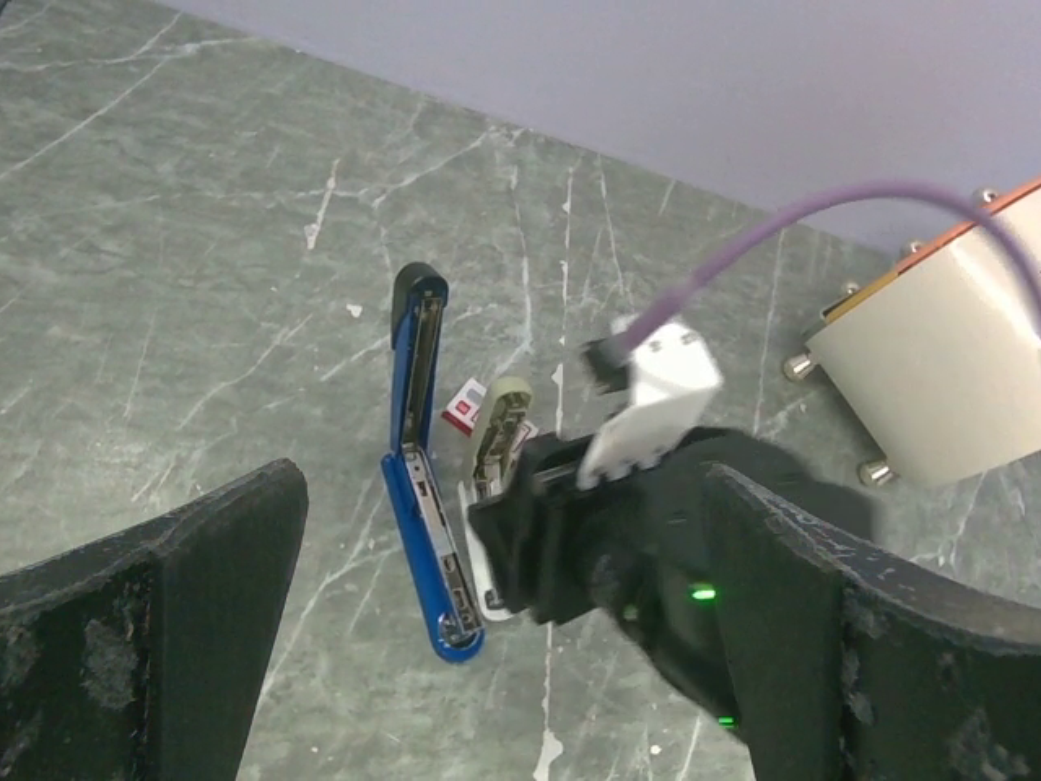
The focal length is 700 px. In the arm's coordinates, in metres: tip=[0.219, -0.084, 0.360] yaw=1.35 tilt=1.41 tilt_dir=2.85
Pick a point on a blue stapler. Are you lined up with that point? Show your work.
Blue stapler: at (422, 288)
Spot straight below the gripper: (310, 677)
Error right in the picture ≈ 0.017 m
Error up in the picture ≈ 0.199 m
Picture right, in the arm's axes = (cos(yaw), sin(yaw)) = (cos(1.35), sin(1.35)) = (0.219, 0.976)
Picture up, in the arm's axes = (-sin(yaw), cos(yaw)) = (-0.976, 0.219)
Move = error right × picture right + error up × picture up = 0.017 × (0.219, 0.976) + 0.199 × (-0.976, 0.219) = (-0.191, 0.060) m
New position = tip + move = (0.219, -0.084) + (-0.191, 0.060) = (0.028, -0.024) m
Length of the move = √((-0.191)² + 0.060²) = 0.200 m
Lined up (within 0.02 m)? 0.200 ≥ 0.02, so no
